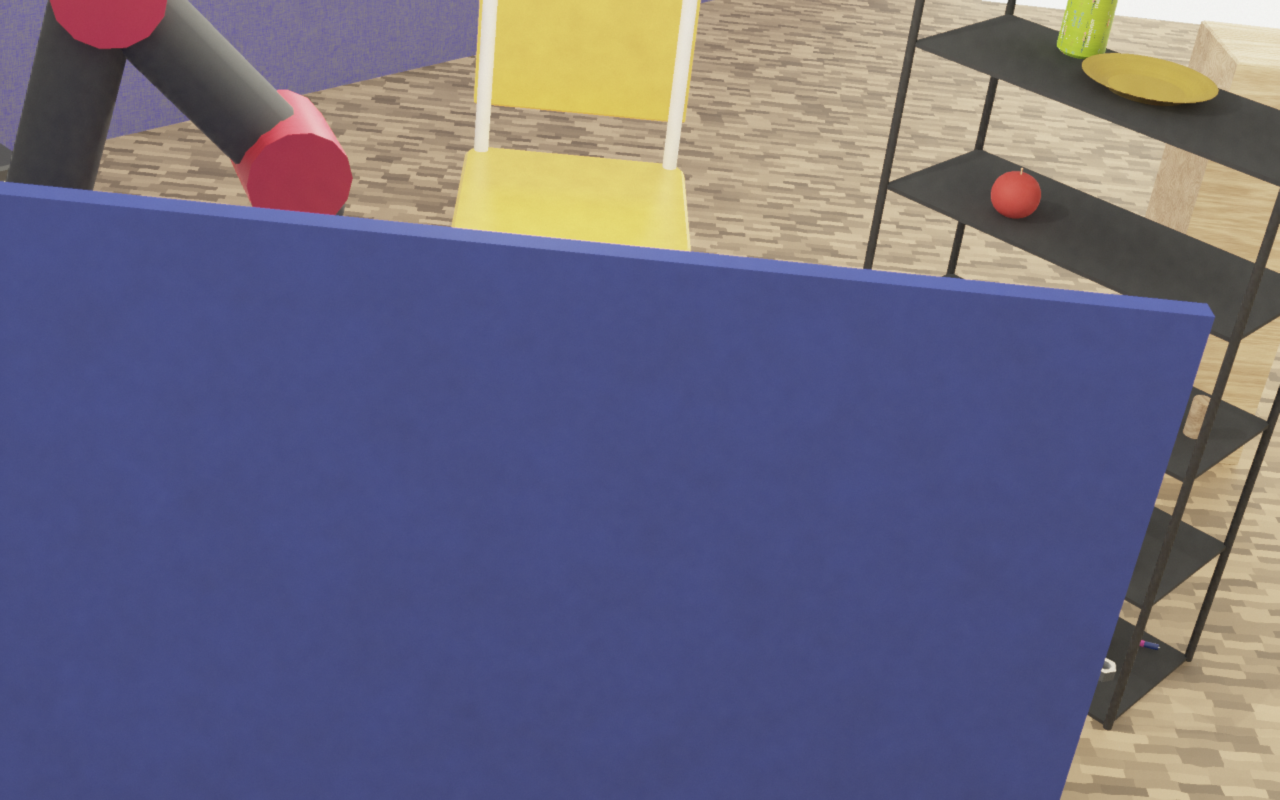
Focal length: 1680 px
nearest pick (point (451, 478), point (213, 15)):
Point (451, 478)
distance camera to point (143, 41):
1.5m
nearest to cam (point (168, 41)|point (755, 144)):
Point (168, 41)
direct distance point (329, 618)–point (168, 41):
0.6m
